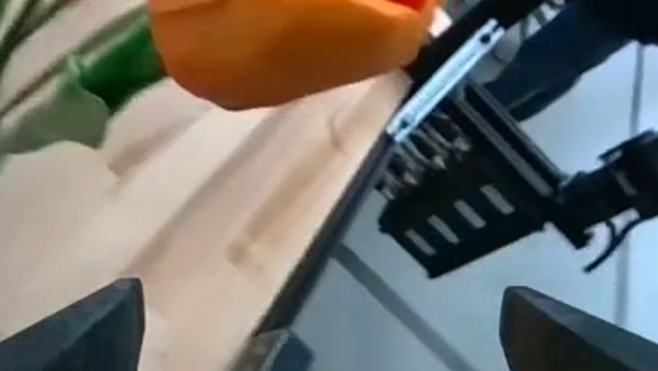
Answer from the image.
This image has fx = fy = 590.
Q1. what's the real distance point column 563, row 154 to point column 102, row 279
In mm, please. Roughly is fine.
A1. The distance is about 2565 mm.

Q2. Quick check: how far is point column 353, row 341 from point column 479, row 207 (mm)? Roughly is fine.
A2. Estimated: 923 mm.

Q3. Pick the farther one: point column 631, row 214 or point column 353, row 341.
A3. Point column 353, row 341, by depth.

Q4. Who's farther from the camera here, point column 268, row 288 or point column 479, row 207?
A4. Looks like point column 479, row 207.

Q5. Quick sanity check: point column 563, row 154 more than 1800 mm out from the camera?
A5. yes

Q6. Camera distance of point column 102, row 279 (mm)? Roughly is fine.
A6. Roughly 358 mm from the viewpoint.

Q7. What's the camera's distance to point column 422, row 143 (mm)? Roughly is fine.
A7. I'd say 743 mm.

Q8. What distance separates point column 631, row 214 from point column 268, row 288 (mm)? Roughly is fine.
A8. Straight line: 481 mm.

